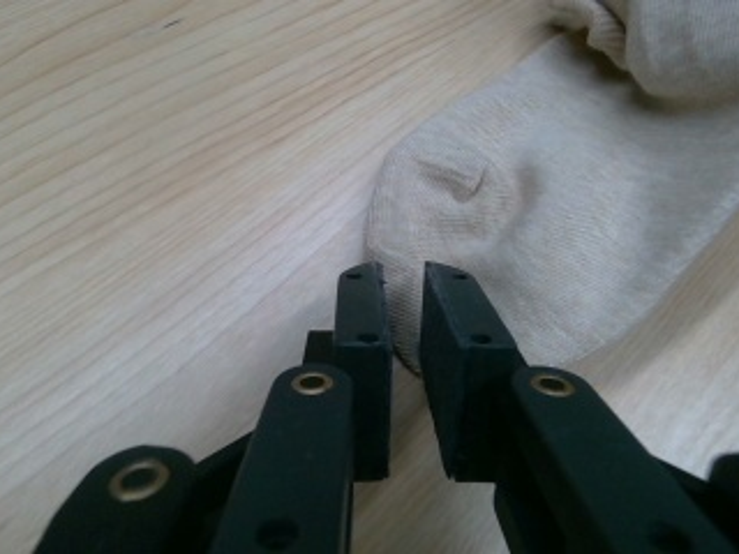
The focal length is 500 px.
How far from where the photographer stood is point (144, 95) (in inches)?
5.72

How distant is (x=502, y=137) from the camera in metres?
0.13

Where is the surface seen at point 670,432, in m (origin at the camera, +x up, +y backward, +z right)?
(-0.034, -0.109, 0.065)

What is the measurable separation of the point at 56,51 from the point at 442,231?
0.13m

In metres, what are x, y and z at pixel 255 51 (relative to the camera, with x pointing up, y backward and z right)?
(0.071, -0.156, -0.036)

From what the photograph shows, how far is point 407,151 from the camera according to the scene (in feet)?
0.41

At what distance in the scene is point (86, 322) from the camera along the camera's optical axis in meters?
0.11

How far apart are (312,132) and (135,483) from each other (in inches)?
4.28

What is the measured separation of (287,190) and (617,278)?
82 mm

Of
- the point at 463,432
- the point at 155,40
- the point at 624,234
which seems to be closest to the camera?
the point at 463,432

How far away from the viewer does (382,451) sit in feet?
0.25

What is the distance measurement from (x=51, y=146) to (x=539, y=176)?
0.422 ft

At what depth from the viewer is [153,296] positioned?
11.7 cm

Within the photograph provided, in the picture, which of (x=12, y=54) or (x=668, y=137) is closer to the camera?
(x=668, y=137)

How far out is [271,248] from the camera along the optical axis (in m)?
0.12

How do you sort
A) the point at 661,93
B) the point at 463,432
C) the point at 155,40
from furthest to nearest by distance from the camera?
the point at 155,40 > the point at 661,93 > the point at 463,432

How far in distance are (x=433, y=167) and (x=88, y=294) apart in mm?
87

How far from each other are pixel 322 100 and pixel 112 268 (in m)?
0.08

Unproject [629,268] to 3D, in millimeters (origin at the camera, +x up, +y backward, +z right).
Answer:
(2, -102, 52)

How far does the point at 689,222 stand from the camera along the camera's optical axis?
0.10m

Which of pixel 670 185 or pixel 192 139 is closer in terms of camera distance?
pixel 670 185

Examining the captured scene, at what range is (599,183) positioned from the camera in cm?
11.5

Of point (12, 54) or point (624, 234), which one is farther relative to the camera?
point (12, 54)
